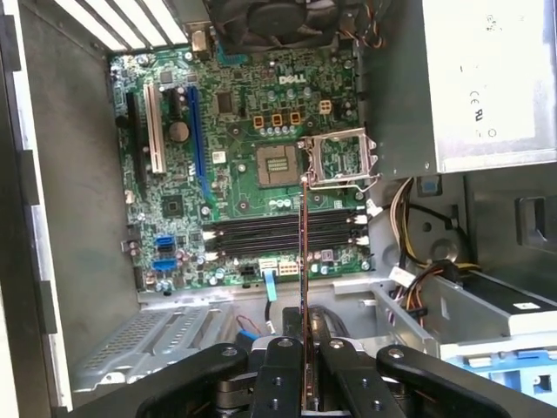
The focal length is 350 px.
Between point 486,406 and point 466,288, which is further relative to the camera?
point 466,288

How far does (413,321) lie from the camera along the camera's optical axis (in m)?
0.247

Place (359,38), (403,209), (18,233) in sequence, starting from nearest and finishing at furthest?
1. (18,233)
2. (359,38)
3. (403,209)

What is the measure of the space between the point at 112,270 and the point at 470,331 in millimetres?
307

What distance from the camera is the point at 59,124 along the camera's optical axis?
26.2 cm

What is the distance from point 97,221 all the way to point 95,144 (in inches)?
2.75

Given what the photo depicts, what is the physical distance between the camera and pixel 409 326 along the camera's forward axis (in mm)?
245

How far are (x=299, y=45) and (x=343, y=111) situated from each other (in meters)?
0.080

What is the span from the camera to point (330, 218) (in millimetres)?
346

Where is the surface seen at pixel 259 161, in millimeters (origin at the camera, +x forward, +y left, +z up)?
(347, 19, 51)

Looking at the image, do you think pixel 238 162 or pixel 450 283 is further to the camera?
pixel 238 162

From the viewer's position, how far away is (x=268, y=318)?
1.184ft

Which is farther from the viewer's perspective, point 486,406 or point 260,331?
point 260,331

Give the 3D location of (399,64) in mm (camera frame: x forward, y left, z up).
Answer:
(247, -87, 107)

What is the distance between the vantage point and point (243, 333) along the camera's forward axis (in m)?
0.335

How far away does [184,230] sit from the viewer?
352 millimetres

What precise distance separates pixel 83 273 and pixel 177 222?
4.02 inches

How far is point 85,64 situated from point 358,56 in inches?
10.19

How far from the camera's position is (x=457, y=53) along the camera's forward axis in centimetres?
20.3

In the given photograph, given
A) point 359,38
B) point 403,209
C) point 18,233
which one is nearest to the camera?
point 18,233

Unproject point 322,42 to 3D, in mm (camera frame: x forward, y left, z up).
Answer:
(286, -36, 143)

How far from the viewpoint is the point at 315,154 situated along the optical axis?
0.341 metres

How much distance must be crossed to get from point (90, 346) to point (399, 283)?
10.85 inches
